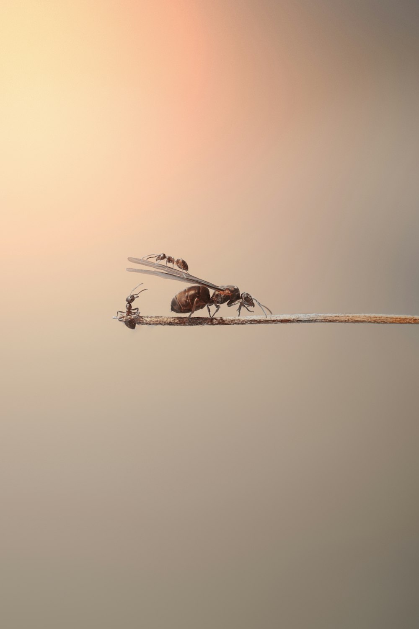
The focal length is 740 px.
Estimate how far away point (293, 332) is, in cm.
8.1
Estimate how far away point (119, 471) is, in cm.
7.7
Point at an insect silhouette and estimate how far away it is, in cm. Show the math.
Pixel: (198, 292)
Endpoints: (126, 269), (271, 313)
Apparent size = √((271 - 126)² + (313 - 269)²) = 152 px
Actual size ≈ 1.5 cm
Distance from the camera = focal length · actual size / apparent size = 740 · 1.5 / 152 = 7.3 cm
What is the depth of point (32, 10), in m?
0.074
